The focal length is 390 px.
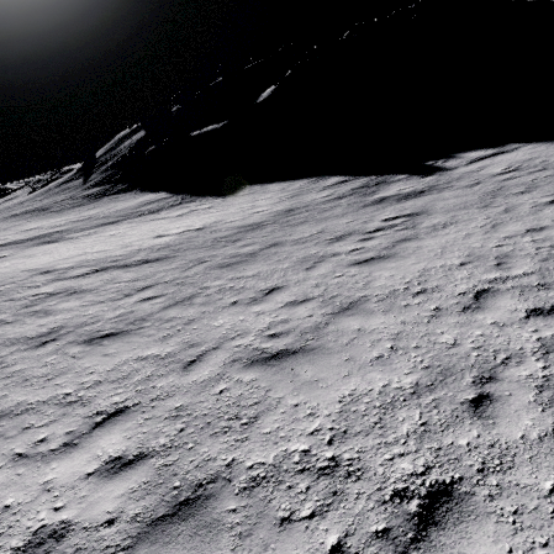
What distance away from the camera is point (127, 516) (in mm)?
3841

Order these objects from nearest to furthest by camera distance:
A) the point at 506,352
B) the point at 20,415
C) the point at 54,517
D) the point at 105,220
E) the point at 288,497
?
the point at 288,497 < the point at 54,517 < the point at 506,352 < the point at 20,415 < the point at 105,220

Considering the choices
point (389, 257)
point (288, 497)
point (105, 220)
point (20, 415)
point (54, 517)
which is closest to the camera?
point (288, 497)

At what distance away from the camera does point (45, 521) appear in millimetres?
4026

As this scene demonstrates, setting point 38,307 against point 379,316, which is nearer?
point 379,316

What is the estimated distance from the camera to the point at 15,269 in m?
17.3

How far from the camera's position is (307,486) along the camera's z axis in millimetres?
3664

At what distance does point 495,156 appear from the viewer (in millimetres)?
17117

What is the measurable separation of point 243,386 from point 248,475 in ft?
5.07

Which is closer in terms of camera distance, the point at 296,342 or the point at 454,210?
the point at 296,342

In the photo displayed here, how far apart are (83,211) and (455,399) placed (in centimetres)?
3838

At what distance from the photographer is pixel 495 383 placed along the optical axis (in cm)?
435

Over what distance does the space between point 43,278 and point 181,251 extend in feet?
16.6

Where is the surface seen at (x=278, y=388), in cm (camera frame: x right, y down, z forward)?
(4, 143, 521)

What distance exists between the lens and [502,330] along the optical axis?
5297 mm

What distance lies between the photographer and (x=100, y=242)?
64.7ft

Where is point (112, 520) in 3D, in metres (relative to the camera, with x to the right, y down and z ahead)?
(-1.50, 2.24, 3.84)

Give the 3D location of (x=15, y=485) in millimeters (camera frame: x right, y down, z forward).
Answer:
(-2858, 2281, 4611)

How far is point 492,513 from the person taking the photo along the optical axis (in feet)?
9.88

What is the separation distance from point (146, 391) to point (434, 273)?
18.3 feet

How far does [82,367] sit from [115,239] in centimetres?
1363

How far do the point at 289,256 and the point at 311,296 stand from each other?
3.26 meters

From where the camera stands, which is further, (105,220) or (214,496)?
(105,220)
